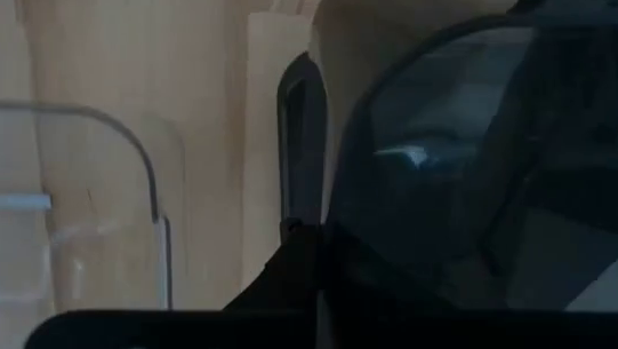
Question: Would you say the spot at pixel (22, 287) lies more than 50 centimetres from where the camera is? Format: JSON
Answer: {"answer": false}

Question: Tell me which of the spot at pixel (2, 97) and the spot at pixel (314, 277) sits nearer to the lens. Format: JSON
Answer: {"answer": "spot at pixel (314, 277)"}

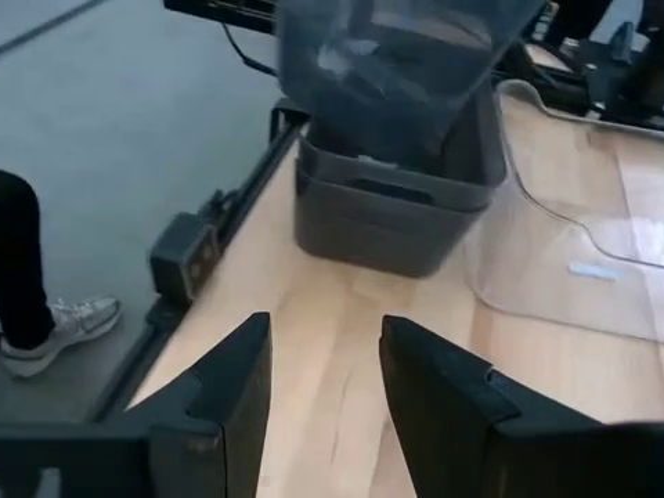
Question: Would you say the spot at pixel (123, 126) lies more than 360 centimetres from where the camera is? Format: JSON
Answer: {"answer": false}

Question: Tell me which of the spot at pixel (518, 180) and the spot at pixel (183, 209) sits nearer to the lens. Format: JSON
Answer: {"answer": "spot at pixel (518, 180)"}

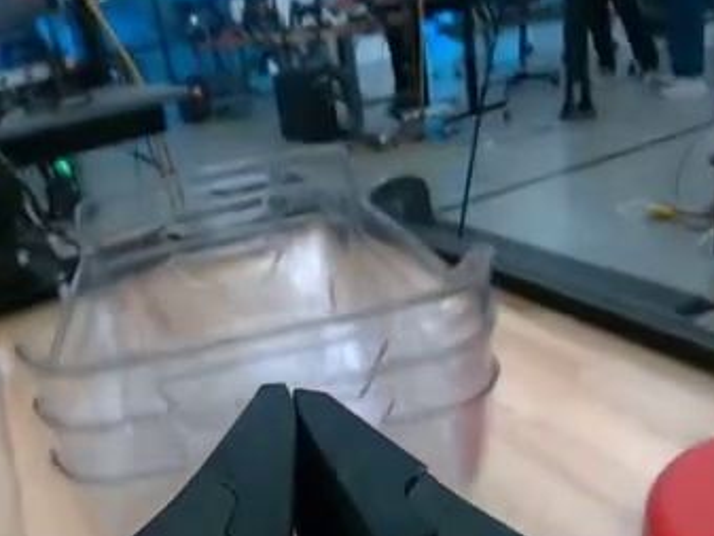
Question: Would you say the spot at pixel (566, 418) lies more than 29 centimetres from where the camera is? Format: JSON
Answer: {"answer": true}

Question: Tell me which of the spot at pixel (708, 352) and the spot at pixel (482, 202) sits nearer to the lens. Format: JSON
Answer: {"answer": "spot at pixel (708, 352)"}

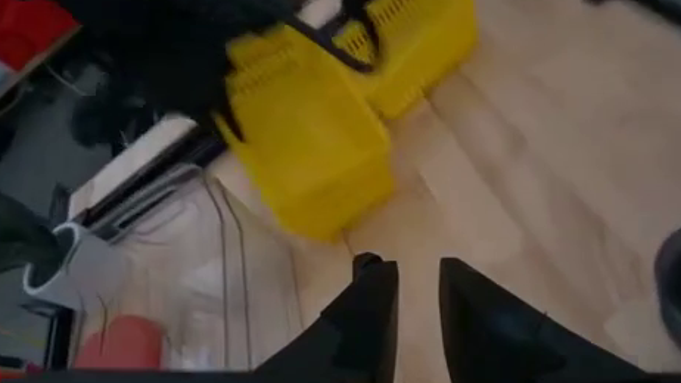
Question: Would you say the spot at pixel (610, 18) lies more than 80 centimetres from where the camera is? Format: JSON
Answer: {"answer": false}

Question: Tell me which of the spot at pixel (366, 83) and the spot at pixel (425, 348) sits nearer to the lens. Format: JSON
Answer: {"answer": "spot at pixel (425, 348)"}

